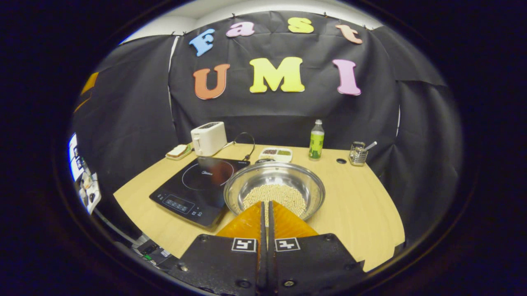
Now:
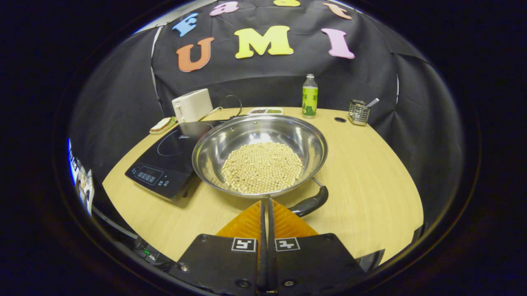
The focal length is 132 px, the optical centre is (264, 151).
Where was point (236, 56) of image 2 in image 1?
[250, 89]
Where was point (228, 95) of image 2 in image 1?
[242, 132]
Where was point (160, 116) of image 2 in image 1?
[174, 138]
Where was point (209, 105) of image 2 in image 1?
[224, 139]
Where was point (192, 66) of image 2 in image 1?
[208, 94]
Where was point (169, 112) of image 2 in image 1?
[183, 136]
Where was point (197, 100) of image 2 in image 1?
[214, 134]
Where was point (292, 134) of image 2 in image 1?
[301, 181]
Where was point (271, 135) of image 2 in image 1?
[283, 180]
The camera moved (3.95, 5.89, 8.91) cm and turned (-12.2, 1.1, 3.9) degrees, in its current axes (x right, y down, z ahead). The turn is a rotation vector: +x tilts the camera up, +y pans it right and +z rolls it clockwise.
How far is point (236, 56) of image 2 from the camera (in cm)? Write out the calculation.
Match in image 1: (250, 89)
Lens distortion: too large to triangulate
Estimated depth ≈ 60.4 cm
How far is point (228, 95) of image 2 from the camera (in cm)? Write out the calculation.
Match in image 1: (242, 132)
Lens distortion: too large to triangulate
Estimated depth ≈ 77.2 cm
